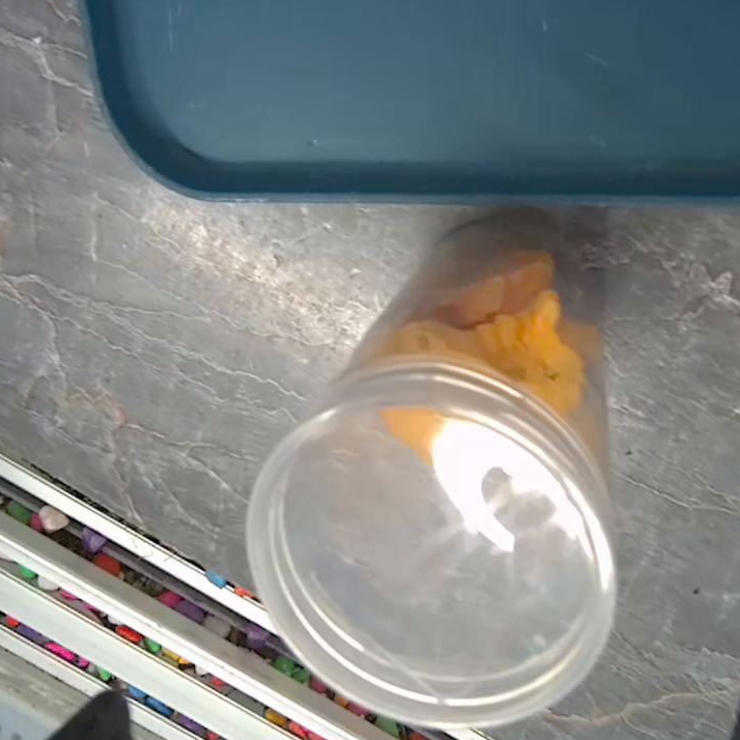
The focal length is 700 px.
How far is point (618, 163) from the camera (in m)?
0.205
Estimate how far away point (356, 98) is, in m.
0.210
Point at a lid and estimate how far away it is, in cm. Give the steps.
Position in the image: (451, 442)
Edges: (410, 362), (448, 724)
Size in pixels = sqrt((448 - 410)^2 + (724 - 362)^2) = 364 px
Actual size ≈ 6.6 cm
Distance from the camera = focal length * actual size / size in pixels = 700 * 6.6 / 364 = 12.7 cm
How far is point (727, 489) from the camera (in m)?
0.236
